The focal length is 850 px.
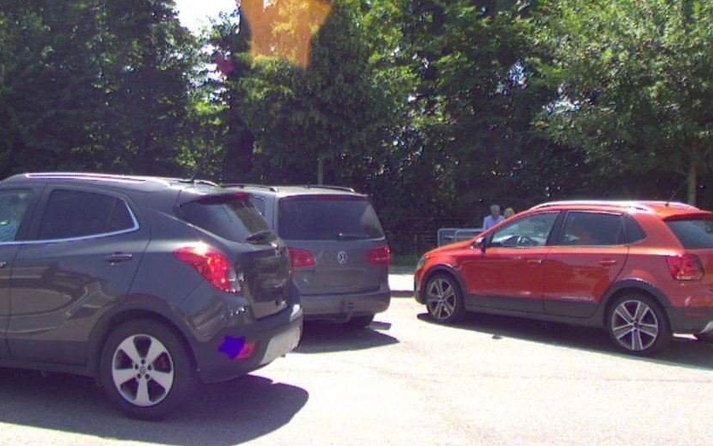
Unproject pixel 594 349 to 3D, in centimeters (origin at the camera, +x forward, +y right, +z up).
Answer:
(889, 231, -119)

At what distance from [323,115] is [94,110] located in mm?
10791

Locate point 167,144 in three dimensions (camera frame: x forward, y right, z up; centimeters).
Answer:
(2662, -610, 244)

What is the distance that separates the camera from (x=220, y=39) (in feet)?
85.9

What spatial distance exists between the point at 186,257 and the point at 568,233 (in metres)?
5.05

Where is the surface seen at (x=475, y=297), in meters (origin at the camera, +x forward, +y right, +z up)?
(10.39, 1.36, -0.84)

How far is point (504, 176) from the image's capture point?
81.3 ft

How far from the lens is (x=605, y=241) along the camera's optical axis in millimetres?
9153

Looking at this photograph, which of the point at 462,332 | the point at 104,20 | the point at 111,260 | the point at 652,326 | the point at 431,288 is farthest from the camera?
the point at 104,20

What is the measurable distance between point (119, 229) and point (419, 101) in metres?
24.1

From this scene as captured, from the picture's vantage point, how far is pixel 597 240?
30.7ft

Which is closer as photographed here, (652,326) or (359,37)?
(652,326)

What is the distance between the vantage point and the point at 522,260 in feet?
32.3

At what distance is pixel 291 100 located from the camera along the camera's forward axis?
18262 millimetres

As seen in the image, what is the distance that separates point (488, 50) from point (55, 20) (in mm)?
14916

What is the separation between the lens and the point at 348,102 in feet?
59.5

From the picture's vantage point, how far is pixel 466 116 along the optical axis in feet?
83.2

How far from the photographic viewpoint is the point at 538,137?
25.1 meters

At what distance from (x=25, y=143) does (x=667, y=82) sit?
1734 cm

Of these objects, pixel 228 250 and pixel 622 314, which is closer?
pixel 228 250

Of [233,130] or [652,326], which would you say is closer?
[652,326]

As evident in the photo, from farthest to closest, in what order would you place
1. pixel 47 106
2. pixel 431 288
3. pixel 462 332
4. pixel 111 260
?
1. pixel 47 106
2. pixel 431 288
3. pixel 462 332
4. pixel 111 260

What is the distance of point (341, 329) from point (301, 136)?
937 cm
